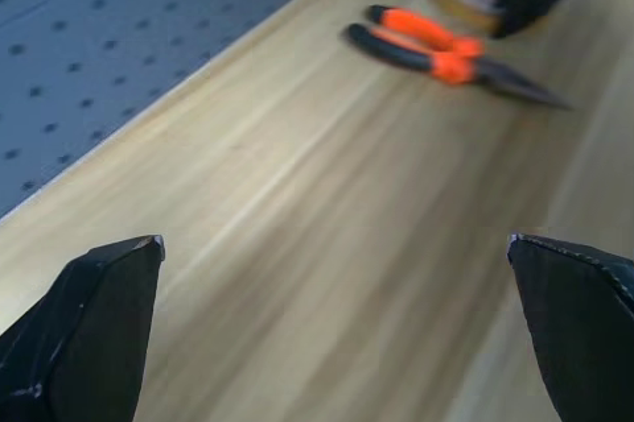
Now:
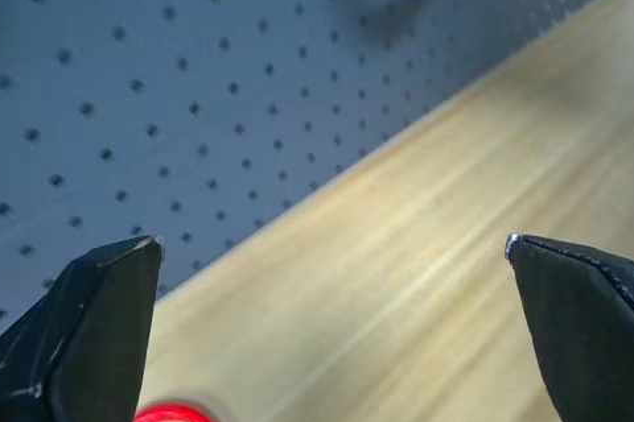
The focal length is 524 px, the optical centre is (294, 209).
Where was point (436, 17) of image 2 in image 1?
out of view
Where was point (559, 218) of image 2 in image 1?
[358, 160]
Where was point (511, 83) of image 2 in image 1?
[319, 8]
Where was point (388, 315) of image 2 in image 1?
[178, 286]
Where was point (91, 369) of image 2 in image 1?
on the gripper
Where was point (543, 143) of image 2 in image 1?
[347, 76]
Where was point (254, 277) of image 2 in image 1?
[20, 257]
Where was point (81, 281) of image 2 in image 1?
on the gripper
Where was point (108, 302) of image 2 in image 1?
on the gripper
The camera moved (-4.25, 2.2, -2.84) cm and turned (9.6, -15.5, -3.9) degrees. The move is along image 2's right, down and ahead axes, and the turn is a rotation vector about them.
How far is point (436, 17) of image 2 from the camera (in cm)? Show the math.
Same point in image 1: out of view, so can't triangulate
Depth ≈ 35.9 cm
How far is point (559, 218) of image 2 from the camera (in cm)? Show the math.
Same point in image 1: (358, 160)
Lens distortion: small
Corrected for the turn = (358, 160) rotated by (-9.6, 15.5, 3.9) degrees = (511, 258)
Parallax in x = 511 - 559 = -48 px
Pixels from centre = 511 - 294 = 217 px
Depth = (focal length · move right - pixels from centre · move ahead) / parallax = (524 · (-4.25) - 217 · (-2.84)) / (-48) = (-2227 - (-616.28)) / (-48) = -1610.72 / (-48) = 33.6 cm
